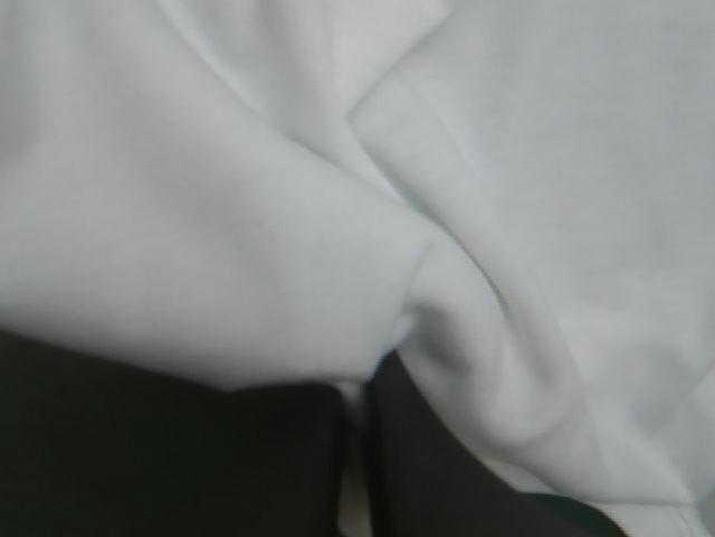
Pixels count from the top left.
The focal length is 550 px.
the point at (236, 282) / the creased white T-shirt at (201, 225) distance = 1.2 centimetres
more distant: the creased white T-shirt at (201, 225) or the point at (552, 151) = the point at (552, 151)
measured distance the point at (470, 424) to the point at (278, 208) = 6.9 centimetres
